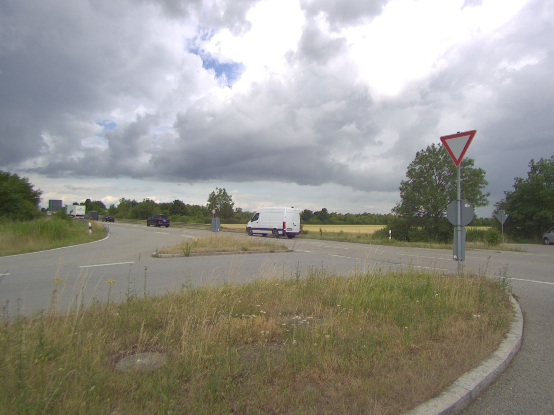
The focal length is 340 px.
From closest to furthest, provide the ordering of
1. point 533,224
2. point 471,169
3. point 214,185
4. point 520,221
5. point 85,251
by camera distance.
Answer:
1. point 85,251
2. point 471,169
3. point 520,221
4. point 533,224
5. point 214,185

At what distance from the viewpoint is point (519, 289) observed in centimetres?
726

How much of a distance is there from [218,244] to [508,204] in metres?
40.1

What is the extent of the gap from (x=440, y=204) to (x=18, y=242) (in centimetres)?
2844

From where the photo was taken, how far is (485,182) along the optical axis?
2989cm

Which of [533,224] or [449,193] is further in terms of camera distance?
[533,224]

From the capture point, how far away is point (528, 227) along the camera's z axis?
131 ft

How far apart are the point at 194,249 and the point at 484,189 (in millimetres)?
26603

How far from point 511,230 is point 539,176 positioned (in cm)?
645

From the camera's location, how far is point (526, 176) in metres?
37.8

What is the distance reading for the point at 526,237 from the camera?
3847 cm

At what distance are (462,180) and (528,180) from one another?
11.9m

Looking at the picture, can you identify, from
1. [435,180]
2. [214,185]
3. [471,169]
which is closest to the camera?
[471,169]

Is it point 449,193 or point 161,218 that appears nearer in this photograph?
point 449,193

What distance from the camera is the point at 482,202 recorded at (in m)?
29.6

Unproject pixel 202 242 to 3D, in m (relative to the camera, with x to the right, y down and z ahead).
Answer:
(-3.06, 1.38, 13.85)

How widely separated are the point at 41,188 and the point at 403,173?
3708cm

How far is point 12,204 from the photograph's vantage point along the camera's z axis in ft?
102

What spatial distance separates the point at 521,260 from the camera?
13.7 metres

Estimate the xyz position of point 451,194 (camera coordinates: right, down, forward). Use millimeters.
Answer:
(14342, -1043, 28641)

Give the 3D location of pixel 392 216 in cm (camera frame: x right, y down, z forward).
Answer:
(1105, 87, 3324)

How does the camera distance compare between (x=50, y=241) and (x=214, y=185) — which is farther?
(x=214, y=185)

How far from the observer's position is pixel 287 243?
1784 centimetres
